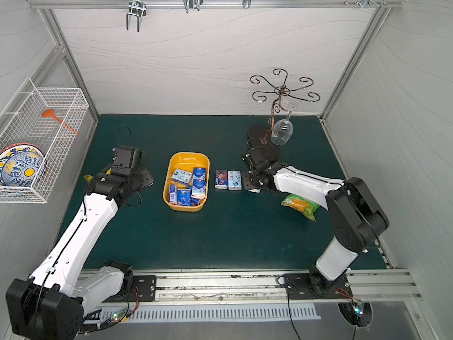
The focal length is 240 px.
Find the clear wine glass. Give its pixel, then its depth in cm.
(282, 132), 90.7 cm
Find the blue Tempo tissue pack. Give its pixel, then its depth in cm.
(183, 196), 89.4 cm
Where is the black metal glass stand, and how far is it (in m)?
(259, 137), 1.115 m
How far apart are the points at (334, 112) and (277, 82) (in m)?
0.485
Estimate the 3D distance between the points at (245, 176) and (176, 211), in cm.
29.2
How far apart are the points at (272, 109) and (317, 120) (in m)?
0.404
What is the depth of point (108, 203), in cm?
50.1
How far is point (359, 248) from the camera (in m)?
0.470
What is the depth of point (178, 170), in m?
0.998
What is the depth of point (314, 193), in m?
0.549
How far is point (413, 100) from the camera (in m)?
0.761
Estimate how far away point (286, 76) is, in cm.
92.8
